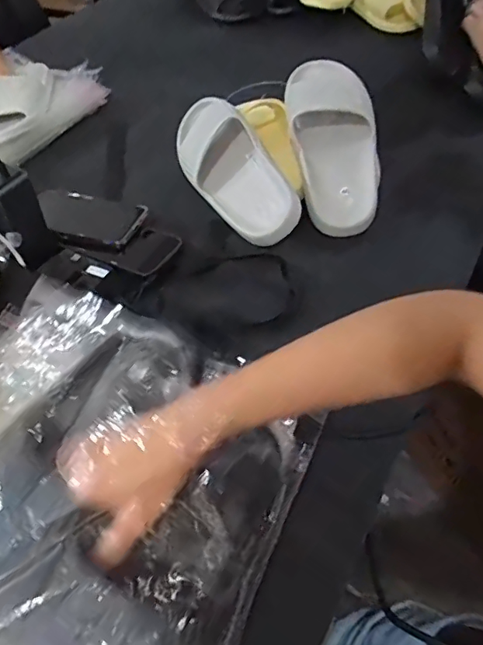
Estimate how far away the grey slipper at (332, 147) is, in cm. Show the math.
Edges: (318, 59), (356, 235)
Actual span across the view ≈ 22.6 cm
Span in pixels = √((356 - 318)² + (235 - 59)²) = 180 px
Focal length ≈ 520 px
Depth = focal length × actual span / span in pixels = 520 × 22.6 / 180 = 65.3 cm
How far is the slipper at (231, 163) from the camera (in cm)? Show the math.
Edges: (188, 110), (281, 240)
Actual span across the view ≈ 20.6 cm
Span in pixels = √((281 - 188)² + (240 - 110)²) = 160 px
Depth = focal length × actual span / span in pixels = 520 × 20.6 / 160 = 67.0 cm
